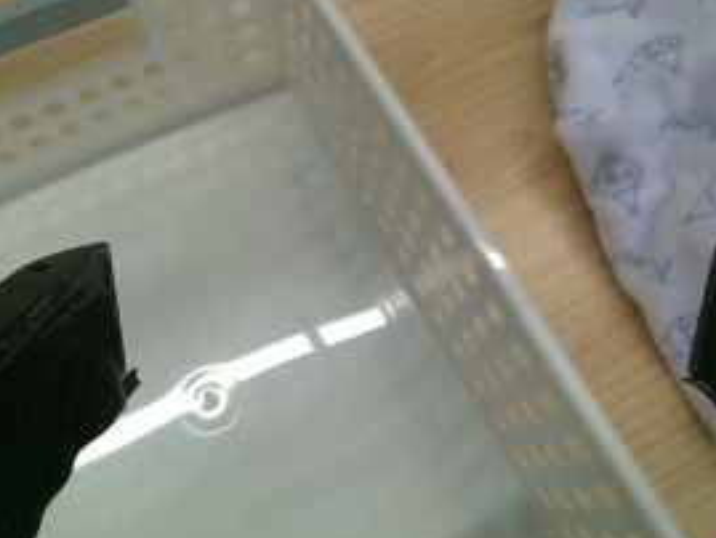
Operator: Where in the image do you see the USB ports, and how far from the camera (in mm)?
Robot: Can't see any USB ports
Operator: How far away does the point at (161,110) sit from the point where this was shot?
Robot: 267 millimetres
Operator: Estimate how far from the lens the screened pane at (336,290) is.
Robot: Not in frame
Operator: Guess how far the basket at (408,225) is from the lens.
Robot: 220 millimetres
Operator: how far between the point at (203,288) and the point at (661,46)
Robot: 224 millimetres
